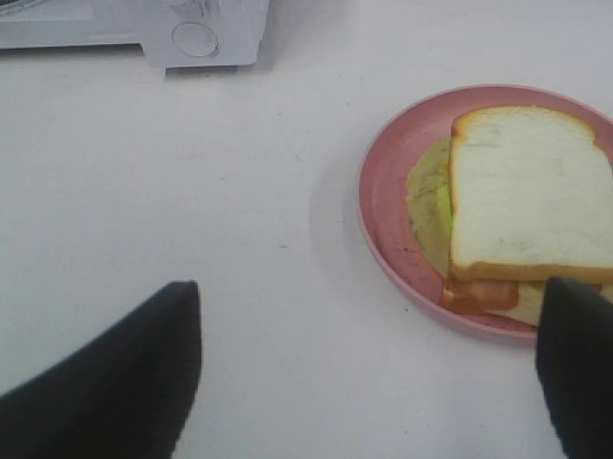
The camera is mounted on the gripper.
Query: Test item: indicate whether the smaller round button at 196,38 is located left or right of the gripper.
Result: Easy: left.
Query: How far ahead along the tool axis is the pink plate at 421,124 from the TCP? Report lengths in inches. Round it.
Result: The pink plate at 421,124: 14 in.
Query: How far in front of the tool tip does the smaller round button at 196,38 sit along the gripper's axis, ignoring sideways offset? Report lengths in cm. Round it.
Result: Around 40 cm to go.
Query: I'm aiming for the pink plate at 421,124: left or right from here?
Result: Right!
